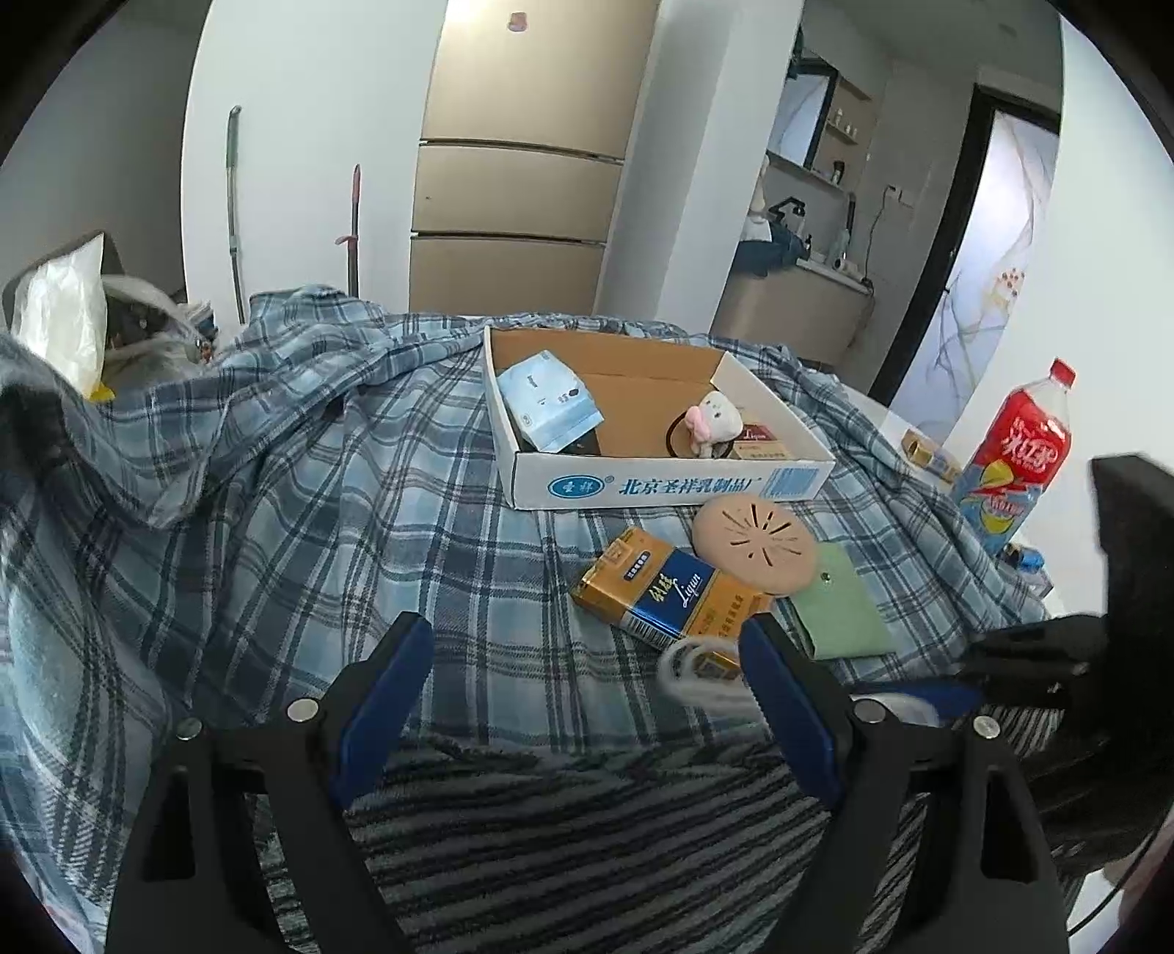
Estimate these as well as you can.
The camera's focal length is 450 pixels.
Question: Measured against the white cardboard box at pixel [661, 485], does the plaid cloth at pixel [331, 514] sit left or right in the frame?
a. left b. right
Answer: a

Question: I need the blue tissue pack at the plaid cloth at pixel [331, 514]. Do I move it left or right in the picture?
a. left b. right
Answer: a

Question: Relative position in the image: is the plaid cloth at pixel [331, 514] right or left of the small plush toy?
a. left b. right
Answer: a

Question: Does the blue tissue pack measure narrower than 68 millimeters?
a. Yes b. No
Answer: a

